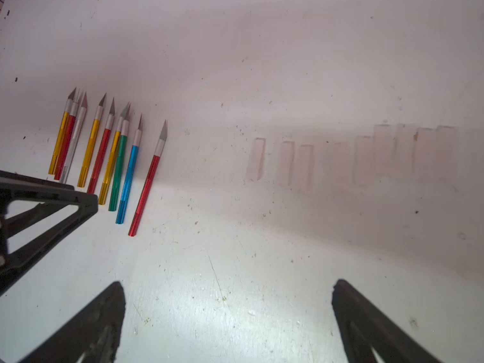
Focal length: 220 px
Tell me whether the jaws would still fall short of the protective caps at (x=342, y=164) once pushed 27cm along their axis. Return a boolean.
False

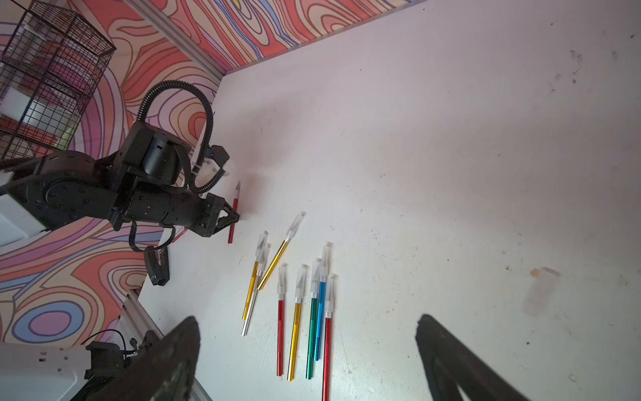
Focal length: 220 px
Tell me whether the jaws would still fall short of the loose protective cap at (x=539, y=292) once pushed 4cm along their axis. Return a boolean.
True

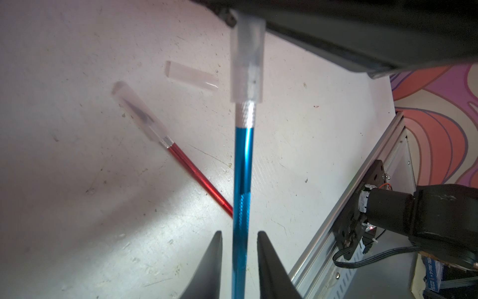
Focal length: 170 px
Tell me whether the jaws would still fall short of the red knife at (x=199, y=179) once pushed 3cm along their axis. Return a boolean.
True

